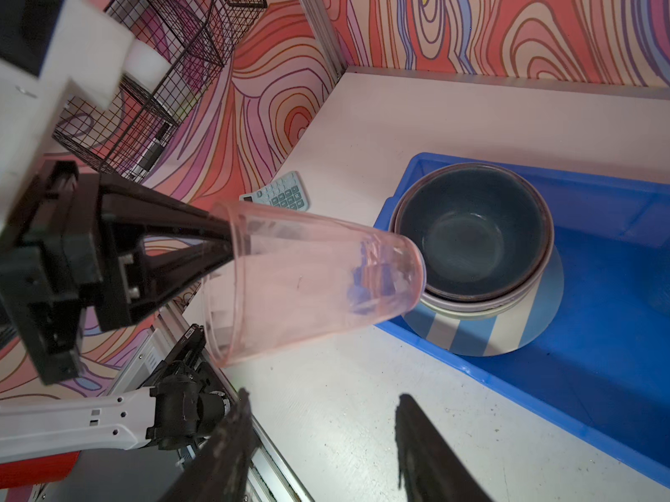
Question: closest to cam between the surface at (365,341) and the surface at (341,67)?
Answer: the surface at (365,341)

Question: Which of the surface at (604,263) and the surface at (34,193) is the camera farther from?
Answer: the surface at (604,263)

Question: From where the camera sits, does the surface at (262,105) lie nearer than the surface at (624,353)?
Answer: no

